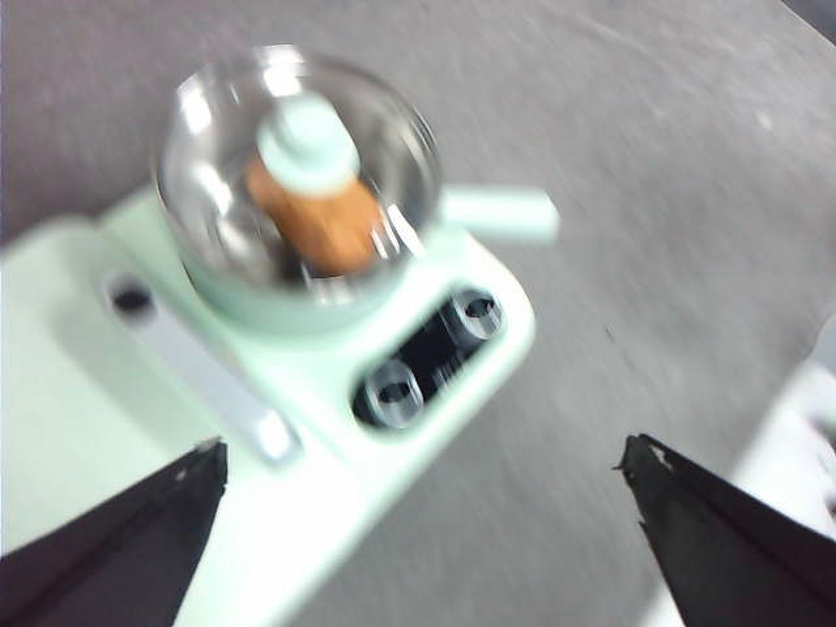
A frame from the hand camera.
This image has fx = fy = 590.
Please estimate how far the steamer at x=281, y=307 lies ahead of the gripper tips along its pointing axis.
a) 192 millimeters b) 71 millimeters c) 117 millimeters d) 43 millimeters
a)
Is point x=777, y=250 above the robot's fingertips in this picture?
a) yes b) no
a)
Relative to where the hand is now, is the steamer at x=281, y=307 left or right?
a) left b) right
a)
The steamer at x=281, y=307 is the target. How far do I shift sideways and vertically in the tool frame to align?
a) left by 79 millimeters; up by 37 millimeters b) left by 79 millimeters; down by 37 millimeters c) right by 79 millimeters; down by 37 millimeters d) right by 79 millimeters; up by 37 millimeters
b)
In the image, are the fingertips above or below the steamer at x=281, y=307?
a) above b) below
b)
